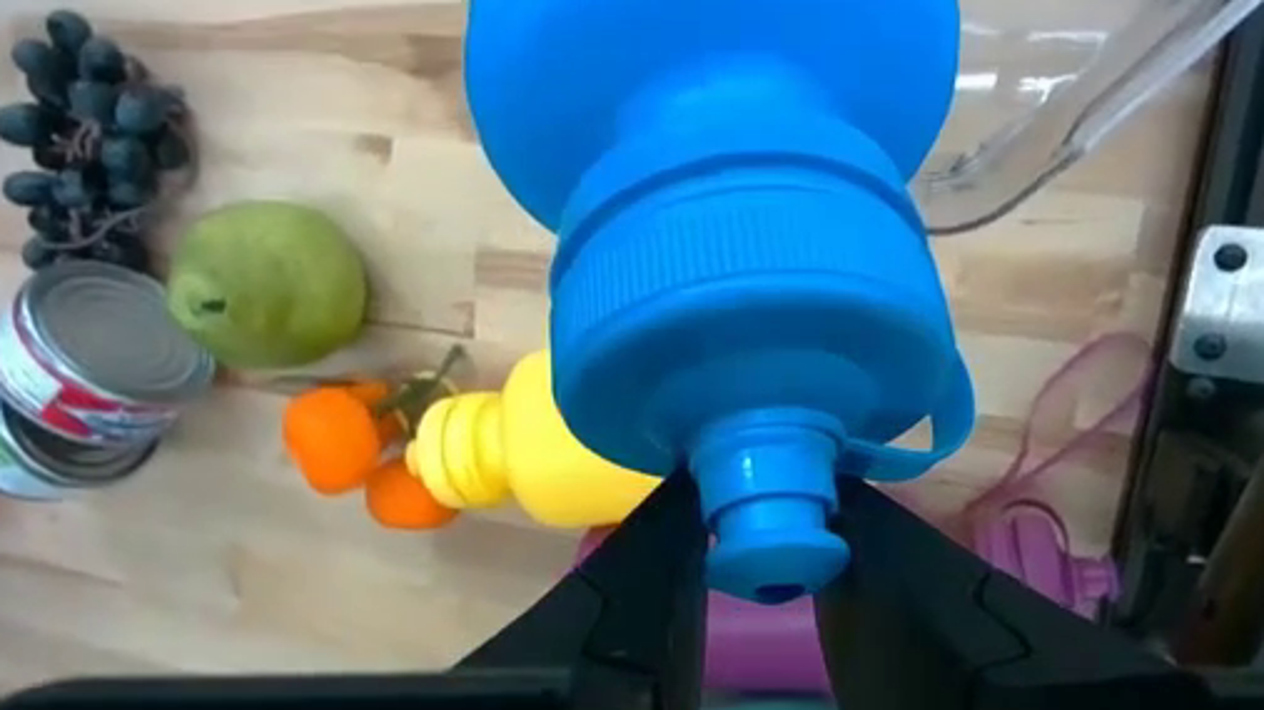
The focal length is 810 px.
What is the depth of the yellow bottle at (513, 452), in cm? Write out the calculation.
Physical size ≈ 7.1 cm
Opposite edges: (464, 395), (578, 527)
Apparent size = √((578 - 464)² + (527 - 395)²) = 174 px
Depth = focal length × physical size / apparent size = 810 × 7.1 / 174 = 33.1 cm
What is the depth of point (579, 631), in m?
0.063
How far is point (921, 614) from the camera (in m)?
0.067
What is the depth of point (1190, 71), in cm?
28.0
